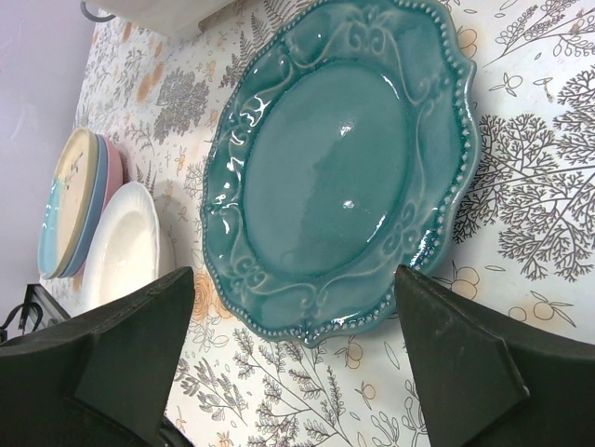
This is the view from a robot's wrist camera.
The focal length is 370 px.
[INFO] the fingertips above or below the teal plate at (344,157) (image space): Below.
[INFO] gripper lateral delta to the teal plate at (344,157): 2.7 cm to the right.
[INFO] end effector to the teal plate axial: 8.3 cm.
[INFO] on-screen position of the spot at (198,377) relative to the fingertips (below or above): Below.
